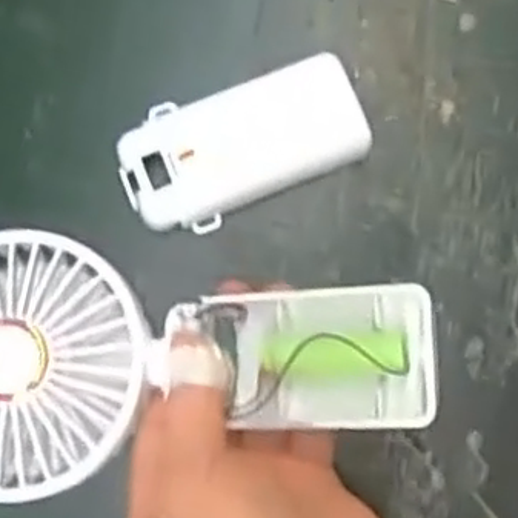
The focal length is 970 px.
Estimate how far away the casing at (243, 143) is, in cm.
37.0
